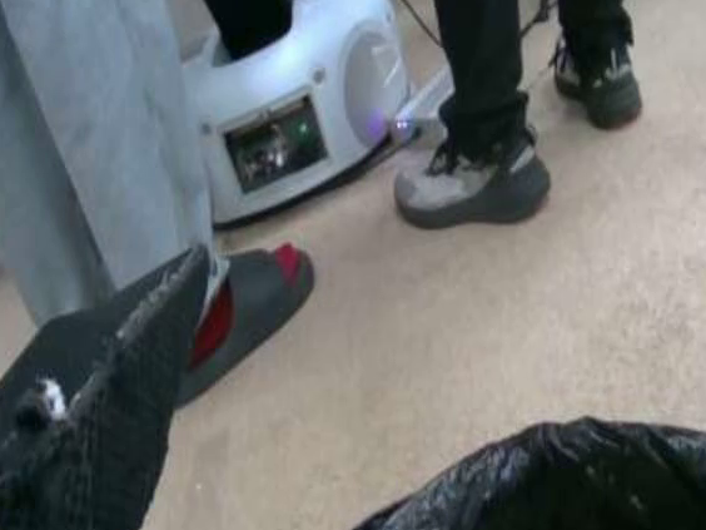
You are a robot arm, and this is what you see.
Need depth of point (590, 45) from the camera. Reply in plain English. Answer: The z-distance from the camera to point (590, 45) is 98 centimeters.
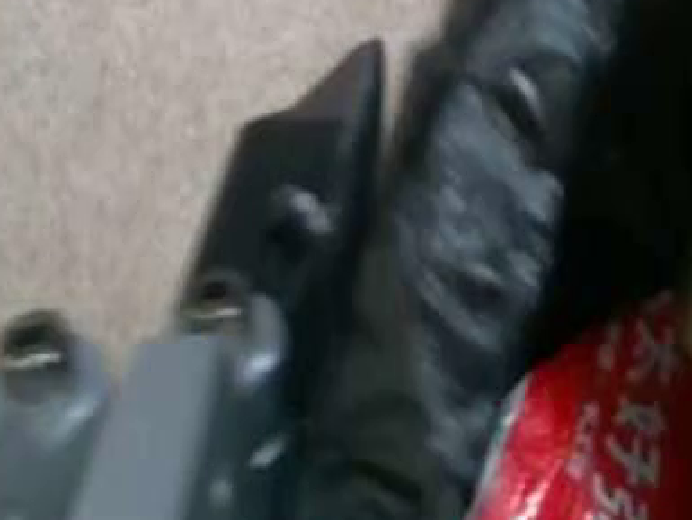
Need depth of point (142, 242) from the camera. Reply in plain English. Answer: The z-distance from the camera to point (142, 242) is 39 centimeters.
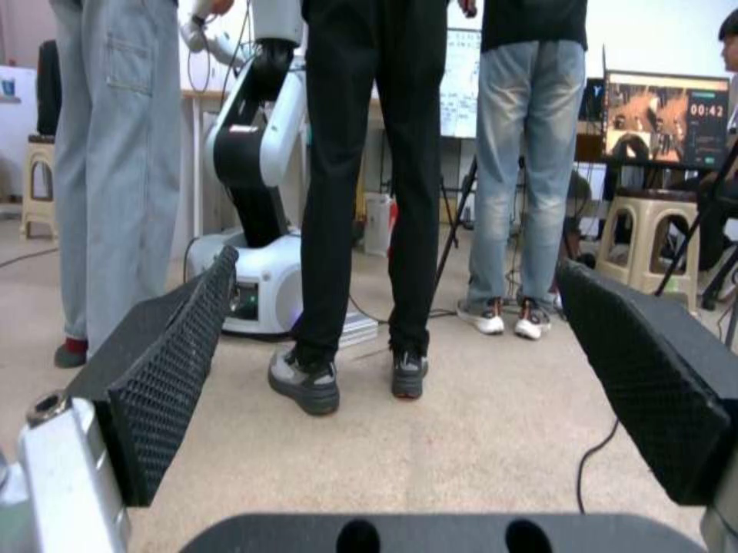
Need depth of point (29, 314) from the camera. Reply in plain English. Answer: The z-distance from the camera to point (29, 314) is 132 centimeters.
